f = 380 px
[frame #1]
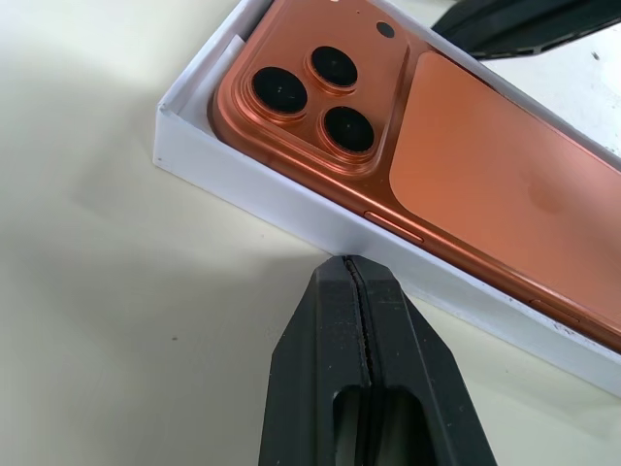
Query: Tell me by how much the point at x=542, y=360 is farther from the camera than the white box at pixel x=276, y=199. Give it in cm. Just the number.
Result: 2.6
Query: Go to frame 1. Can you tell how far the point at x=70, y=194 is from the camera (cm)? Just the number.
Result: 8.7
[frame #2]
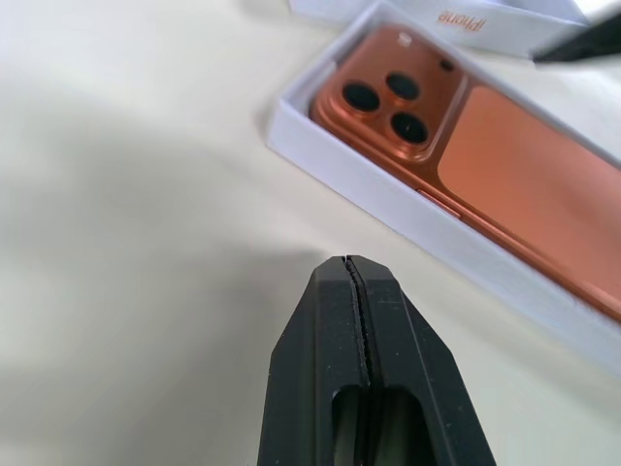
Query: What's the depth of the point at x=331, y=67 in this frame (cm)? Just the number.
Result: 14.6
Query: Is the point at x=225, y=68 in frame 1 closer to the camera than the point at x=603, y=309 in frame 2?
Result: Yep
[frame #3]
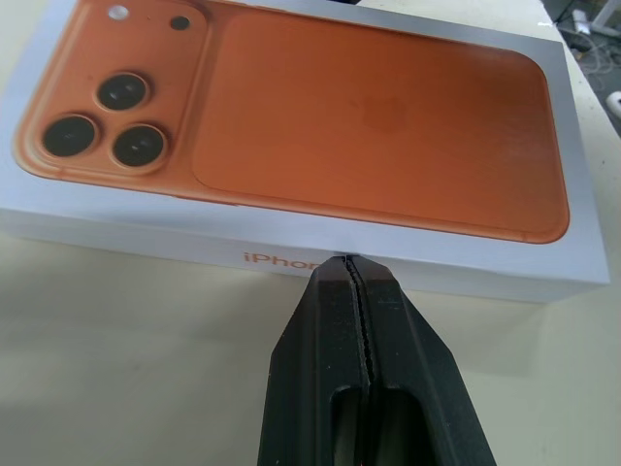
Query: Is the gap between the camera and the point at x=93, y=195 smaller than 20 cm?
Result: Yep
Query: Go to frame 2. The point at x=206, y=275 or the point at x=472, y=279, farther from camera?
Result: point at x=472, y=279
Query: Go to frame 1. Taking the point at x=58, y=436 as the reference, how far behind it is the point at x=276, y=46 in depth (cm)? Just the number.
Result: 2.6
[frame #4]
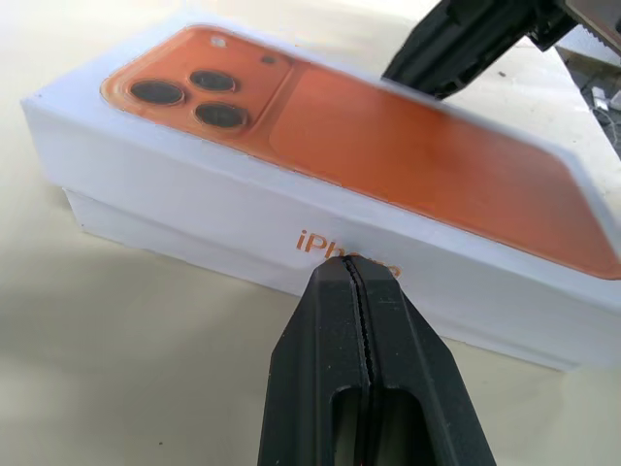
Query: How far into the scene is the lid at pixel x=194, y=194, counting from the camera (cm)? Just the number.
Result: 9.6
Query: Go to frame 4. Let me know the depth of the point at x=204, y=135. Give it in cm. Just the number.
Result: 9.8
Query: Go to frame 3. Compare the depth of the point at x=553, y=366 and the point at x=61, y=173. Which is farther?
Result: point at x=553, y=366
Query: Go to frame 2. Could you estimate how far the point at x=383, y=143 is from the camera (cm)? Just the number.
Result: 12.6
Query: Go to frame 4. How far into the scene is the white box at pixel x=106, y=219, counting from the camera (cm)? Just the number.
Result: 11.6
